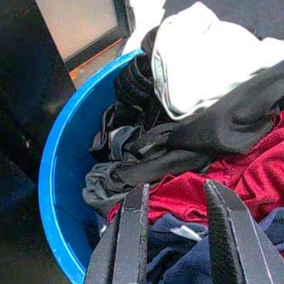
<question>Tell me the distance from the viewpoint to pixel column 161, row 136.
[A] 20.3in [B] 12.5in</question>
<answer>[B] 12.5in</answer>
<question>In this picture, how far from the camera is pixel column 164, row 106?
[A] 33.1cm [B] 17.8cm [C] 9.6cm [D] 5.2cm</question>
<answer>[A] 33.1cm</answer>
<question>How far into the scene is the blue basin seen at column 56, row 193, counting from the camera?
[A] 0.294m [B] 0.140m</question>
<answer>[A] 0.294m</answer>
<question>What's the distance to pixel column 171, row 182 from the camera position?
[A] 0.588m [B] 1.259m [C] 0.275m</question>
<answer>[C] 0.275m</answer>
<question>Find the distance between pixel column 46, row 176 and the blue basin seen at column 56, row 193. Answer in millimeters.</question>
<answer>21mm</answer>
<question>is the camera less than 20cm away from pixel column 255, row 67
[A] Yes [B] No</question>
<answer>[B] No</answer>
